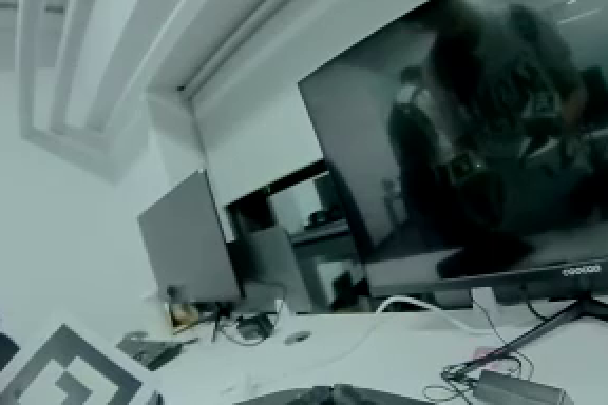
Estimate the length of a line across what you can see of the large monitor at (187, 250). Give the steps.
Actual size ≈ 35.6 cm
Endpoints: (170, 193), (203, 302)
Size in the image = √((203 − 170)² + (302 − 193)²) = 114 px
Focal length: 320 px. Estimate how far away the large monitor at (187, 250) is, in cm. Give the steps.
Depth = focal length × actual size ÷ size in the image = 320 × 35.6 ÷ 114 = 99.9 cm
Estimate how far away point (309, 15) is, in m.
0.89
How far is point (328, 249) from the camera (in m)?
1.18
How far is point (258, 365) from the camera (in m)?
0.62
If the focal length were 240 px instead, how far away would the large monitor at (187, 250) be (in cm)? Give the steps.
Depth = focal length × actual size ÷ size in the image = 240 × 35.6 ÷ 114 = 74.9 cm
